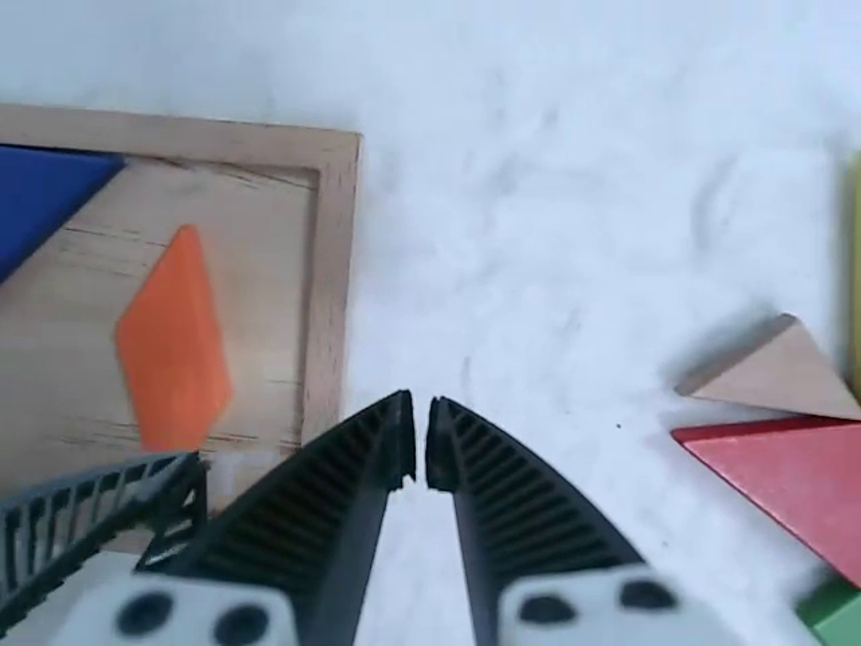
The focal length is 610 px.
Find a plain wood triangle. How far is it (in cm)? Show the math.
Pixel: (780, 370)
Opposite edges: (766, 409), (780, 315)
Apparent span = √((780 − 766)² + (409 − 315)²) = 95 px
Actual span ≈ 2.4 cm
Depth = focal length × actual span / apparent span = 610 × 2.4 / 95 = 15.4 cm
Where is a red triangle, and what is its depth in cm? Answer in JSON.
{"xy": [794, 471], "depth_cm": 15.7}
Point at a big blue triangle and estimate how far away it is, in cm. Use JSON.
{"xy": [41, 189], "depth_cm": 15.6}
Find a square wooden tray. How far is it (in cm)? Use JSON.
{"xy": [338, 269], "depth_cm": 16.1}
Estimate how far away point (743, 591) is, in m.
0.174
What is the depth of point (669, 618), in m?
0.074
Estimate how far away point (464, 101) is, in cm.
15.2
